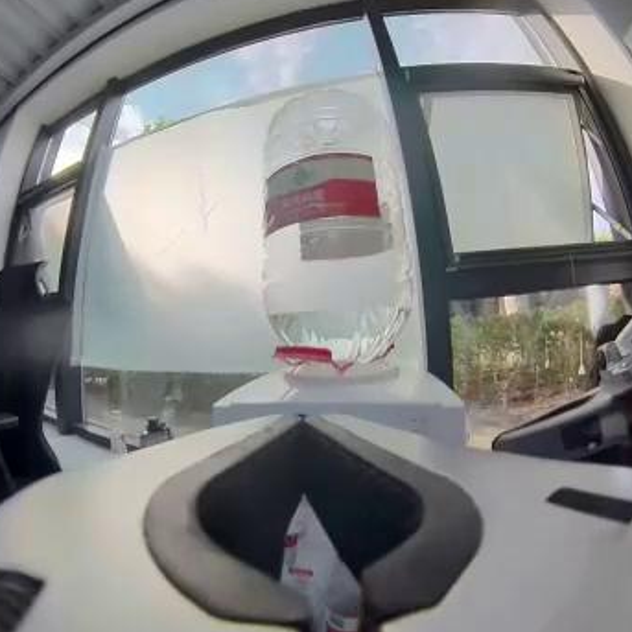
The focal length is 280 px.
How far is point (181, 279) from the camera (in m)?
1.107
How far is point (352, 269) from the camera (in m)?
0.357
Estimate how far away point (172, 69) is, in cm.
138.4
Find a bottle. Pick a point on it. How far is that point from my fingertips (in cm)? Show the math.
Where the fingertips would meet: at (314, 410), depth ≈ 11.0 cm
Bottle: at (338, 277), depth ≈ 35.8 cm
Ahead = object depth - fingertip depth = 35.8 - 11.0 = 24.8 cm
Right of the fingertips ≈ 4.8 cm
Down from the fingertips ≈ -6.1 cm
Straight-line distance = √(ahead² + right² + down²) = √(24.8² + 4.8² + (-6.1)²) = 26.0 cm
